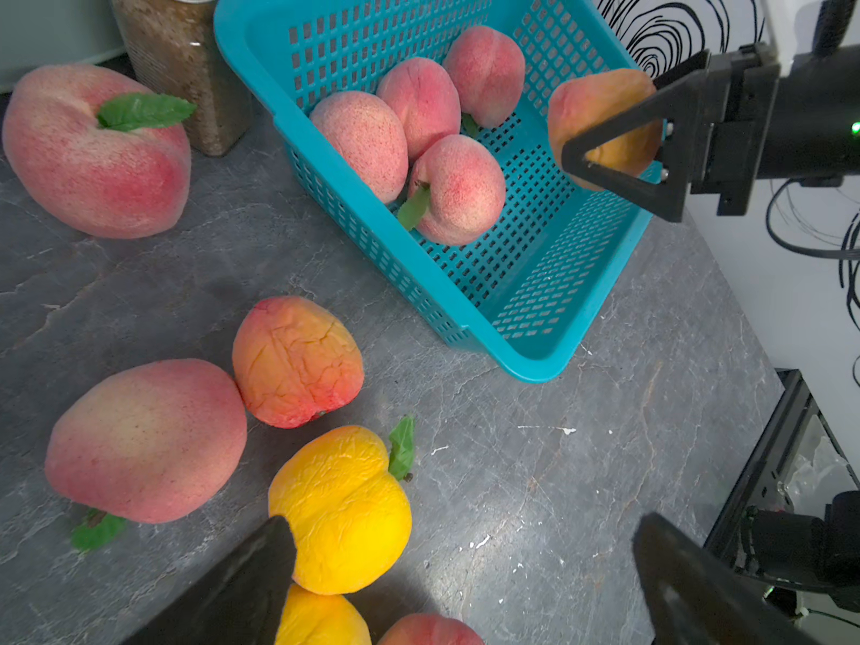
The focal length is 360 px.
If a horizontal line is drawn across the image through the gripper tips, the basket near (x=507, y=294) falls above it.
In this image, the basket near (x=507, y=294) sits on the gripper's right.
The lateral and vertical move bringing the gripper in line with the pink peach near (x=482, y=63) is 1.8 centimetres right and 14.0 centimetres up.
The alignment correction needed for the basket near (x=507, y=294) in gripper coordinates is 4.3 centimetres right and 4.2 centimetres down.
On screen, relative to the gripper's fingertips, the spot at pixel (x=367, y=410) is higher.
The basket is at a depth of 34.3 centimetres.
